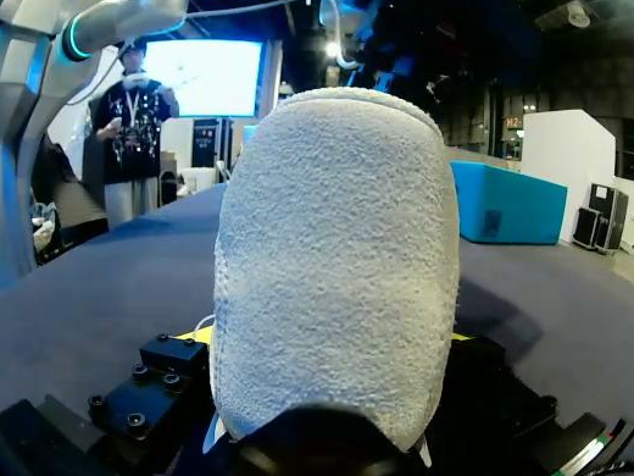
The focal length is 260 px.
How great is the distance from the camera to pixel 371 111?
6.2 centimetres

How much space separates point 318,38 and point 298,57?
0.72 metres

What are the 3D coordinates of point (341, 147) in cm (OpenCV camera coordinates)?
(0.6, -2.2, 6.0)

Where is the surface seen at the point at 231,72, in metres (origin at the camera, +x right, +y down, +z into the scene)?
(-0.652, -1.223, 1.551)

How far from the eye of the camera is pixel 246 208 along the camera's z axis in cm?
6.3

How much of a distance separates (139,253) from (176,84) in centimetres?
186.3

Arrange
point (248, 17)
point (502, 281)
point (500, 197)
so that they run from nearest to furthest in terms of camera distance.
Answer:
point (502, 281), point (500, 197), point (248, 17)

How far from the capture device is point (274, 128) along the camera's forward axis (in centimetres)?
6.5

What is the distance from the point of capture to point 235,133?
4.04 metres

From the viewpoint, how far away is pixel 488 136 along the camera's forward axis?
195.61 inches

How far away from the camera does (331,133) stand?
0.06 meters

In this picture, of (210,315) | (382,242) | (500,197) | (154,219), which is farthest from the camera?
(154,219)

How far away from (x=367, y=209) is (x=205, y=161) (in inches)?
184.88

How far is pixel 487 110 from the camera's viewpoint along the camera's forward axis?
15.701 feet

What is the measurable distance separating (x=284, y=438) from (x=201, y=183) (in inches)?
176.13

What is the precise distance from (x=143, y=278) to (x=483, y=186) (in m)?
0.51

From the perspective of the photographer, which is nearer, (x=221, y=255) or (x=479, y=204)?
(x=221, y=255)

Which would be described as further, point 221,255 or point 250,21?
point 250,21

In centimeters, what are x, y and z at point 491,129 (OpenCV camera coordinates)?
(432.2, -264.2, 486.0)

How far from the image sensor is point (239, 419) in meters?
0.05

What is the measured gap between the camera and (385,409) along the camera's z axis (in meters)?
0.05

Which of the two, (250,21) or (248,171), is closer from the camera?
(248,171)

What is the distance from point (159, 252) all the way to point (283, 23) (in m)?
6.00
